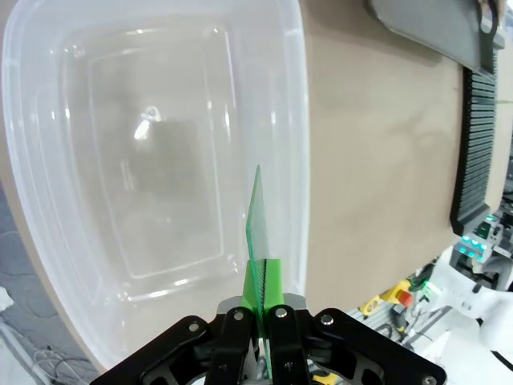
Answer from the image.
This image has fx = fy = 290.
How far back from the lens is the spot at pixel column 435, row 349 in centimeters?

105.2

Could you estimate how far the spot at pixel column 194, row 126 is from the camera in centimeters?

28.4

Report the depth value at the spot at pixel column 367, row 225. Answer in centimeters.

44.6

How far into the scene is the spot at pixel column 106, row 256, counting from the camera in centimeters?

28.3

